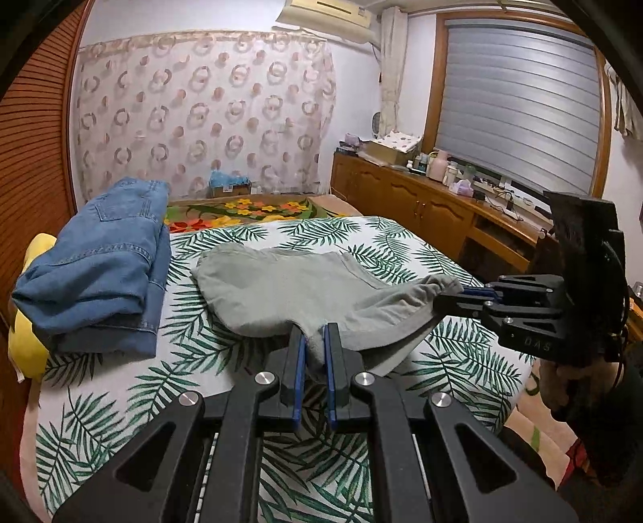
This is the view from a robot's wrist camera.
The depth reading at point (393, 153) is 1.69 m.
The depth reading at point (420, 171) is 1.70 m.
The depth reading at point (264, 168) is 2.00 m.
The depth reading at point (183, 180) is 1.74 m.
